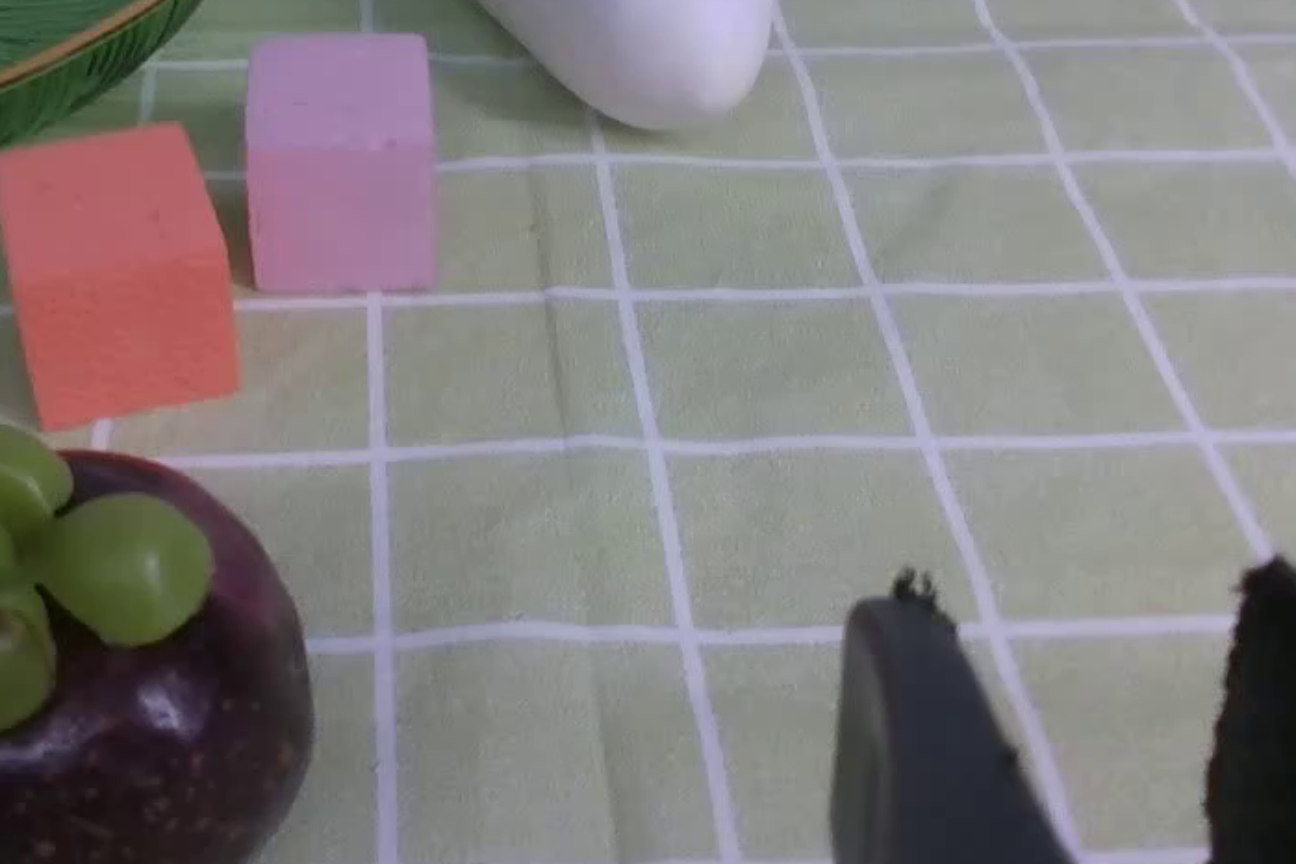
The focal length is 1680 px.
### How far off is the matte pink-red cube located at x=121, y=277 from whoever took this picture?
Its depth is about 10.8in.

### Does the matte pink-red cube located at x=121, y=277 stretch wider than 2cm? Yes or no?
Yes.

